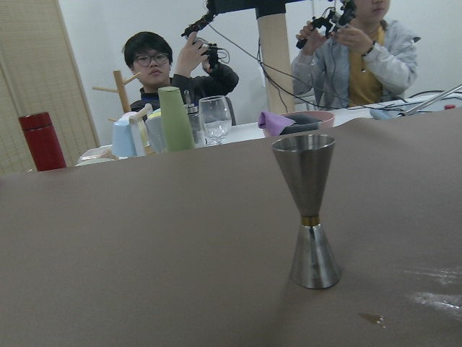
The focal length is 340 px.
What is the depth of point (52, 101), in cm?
186.4
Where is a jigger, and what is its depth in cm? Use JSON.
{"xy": [304, 155], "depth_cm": 22.9}
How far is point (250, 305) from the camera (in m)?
0.262
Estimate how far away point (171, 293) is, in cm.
28.9
